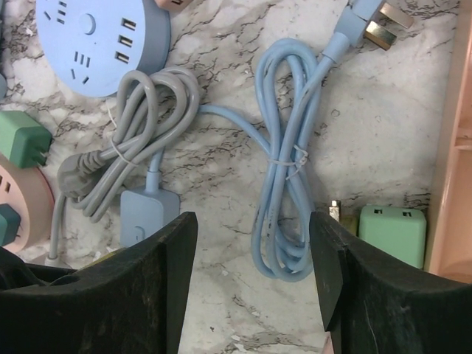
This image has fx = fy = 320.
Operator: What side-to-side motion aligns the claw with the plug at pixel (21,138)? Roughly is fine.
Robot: 22 cm left
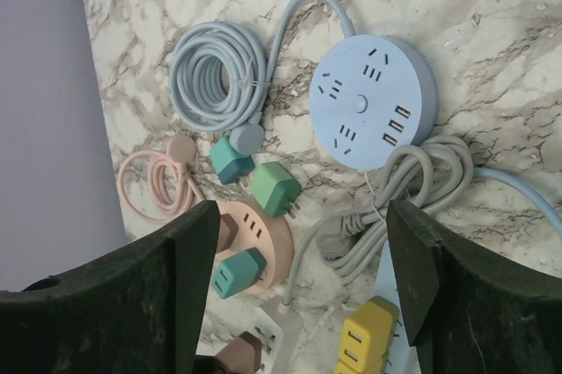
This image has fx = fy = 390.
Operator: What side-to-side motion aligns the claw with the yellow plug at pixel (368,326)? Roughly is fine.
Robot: 4 cm right
